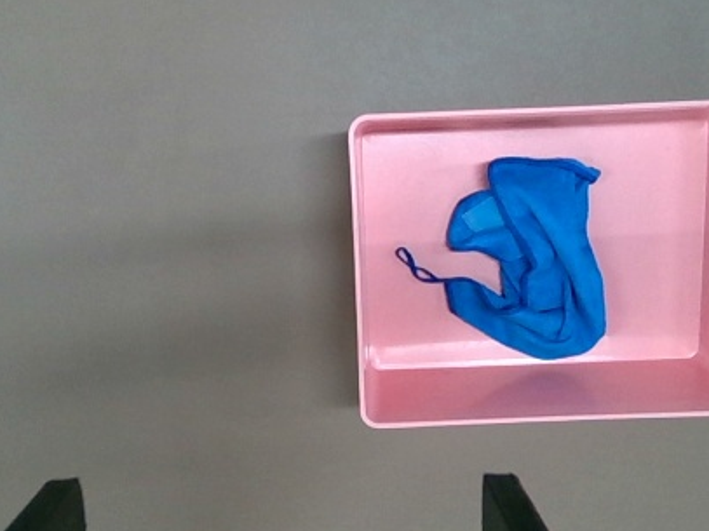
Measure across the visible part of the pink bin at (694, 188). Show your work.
Actual size ≈ 25.3 cm
Opposite edges: (571, 107), (585, 419)
Apparent size = √((585 - 571)² + (419 - 107)²) = 312 px
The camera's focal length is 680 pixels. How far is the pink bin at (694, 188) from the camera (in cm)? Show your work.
Distance from the camera = focal length · actual size / apparent size = 680 · 25.3 / 312 = 55.1 cm
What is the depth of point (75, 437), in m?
0.643
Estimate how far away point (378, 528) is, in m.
0.649
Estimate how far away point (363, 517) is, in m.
0.648
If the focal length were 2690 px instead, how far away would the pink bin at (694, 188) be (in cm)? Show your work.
Distance from the camera = focal length · actual size / apparent size = 2690 · 25.3 / 312 = 218.1 cm
